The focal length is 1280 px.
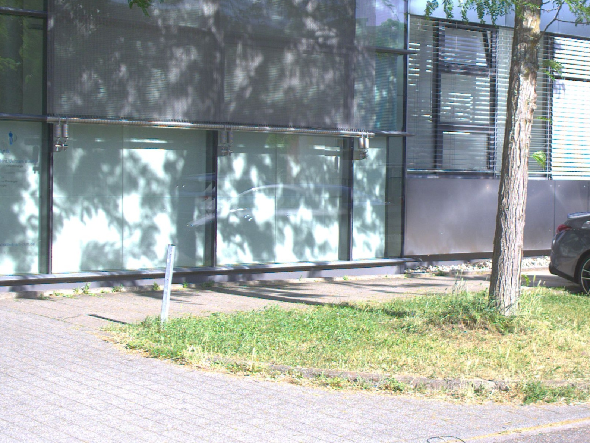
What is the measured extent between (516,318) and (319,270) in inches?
185

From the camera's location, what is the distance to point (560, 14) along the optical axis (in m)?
11.2

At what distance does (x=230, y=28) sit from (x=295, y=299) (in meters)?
3.22

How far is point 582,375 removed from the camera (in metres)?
10.1

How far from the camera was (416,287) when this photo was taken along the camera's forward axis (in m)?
15.7

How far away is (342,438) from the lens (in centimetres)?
799

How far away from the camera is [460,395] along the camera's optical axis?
9.42 m

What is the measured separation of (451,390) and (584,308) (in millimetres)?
4943

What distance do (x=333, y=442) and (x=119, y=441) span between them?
130 cm

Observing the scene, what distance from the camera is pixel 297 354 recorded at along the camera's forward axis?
10.4m

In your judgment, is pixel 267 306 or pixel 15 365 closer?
pixel 15 365

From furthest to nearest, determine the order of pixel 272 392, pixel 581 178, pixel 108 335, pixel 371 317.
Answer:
1. pixel 581 178
2. pixel 371 317
3. pixel 108 335
4. pixel 272 392

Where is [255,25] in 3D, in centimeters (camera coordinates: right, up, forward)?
(-46, 228, 1495)

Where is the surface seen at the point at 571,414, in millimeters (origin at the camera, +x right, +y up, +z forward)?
(1970, -1364, 9089)

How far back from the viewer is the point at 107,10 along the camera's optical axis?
44.8 feet

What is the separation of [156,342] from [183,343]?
22 cm

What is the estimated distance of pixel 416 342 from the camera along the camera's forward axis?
11.1 m

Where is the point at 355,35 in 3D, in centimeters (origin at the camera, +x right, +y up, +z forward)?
(76, 232, 1598)

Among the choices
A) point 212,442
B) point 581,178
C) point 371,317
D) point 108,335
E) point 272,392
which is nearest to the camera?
point 212,442

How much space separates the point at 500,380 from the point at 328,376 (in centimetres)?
131

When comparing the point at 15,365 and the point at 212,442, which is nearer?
the point at 212,442

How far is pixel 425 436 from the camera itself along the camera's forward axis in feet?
26.8

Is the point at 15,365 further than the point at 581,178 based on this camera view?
No
